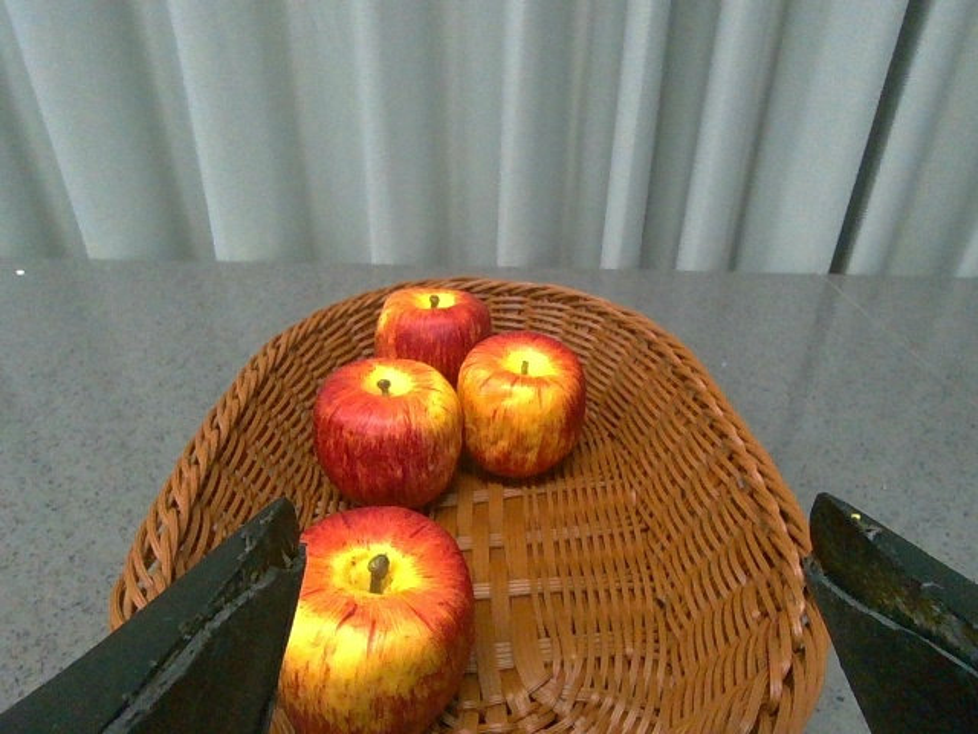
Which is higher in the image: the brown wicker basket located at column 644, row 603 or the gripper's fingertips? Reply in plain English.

In the image, the gripper's fingertips appear higher than the brown wicker basket located at column 644, row 603.

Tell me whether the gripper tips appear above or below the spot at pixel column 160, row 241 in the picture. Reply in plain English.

In the picture, the gripper tips are below the spot at pixel column 160, row 241.

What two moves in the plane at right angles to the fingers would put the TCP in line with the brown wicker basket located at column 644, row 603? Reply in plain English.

The sideways and vertical offset from the gripper's axis to the brown wicker basket located at column 644, row 603 is 5.6 centimeters right and 13.8 centimeters down.

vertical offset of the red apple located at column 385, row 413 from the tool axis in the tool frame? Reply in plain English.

The up/down move of the end effector in its own frame that lines it up with the red apple located at column 385, row 413 is 7.7 centimeters down.

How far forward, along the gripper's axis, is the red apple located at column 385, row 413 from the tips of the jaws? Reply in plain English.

The forward offset of the red apple located at column 385, row 413 from the gripper's fingertips along the gripper's axis is 14.4 centimeters.

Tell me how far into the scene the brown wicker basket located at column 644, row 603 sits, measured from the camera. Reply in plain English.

The image puts the brown wicker basket located at column 644, row 603 at a depth of 25.2 centimeters.

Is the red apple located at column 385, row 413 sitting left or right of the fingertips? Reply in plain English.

Relative to the end effector, the red apple located at column 385, row 413 falls on the left.

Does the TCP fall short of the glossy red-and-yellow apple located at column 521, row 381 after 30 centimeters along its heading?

no

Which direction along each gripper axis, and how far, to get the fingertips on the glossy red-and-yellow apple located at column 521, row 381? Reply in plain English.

The fingertips will meet the glossy red-and-yellow apple located at column 521, row 381 after a gripper-frame move of 0.8 centimeters right, 7.9 centimeters down and 17.5 centimeters forward.

